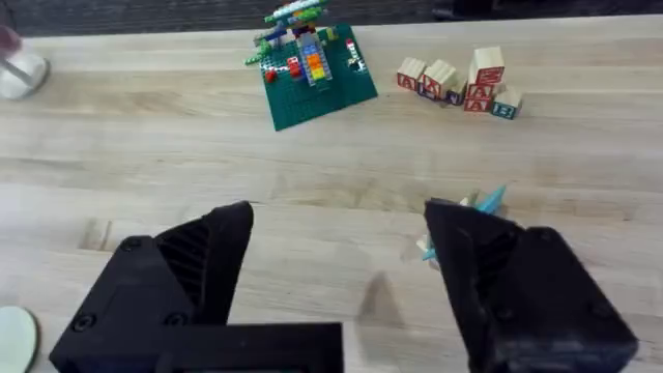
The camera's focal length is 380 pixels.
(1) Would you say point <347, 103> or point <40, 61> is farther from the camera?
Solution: Point <40, 61>.
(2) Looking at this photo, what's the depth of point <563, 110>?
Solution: 49.4cm.
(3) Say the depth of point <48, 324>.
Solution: 51.1cm.
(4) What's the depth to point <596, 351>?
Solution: 10.3cm.
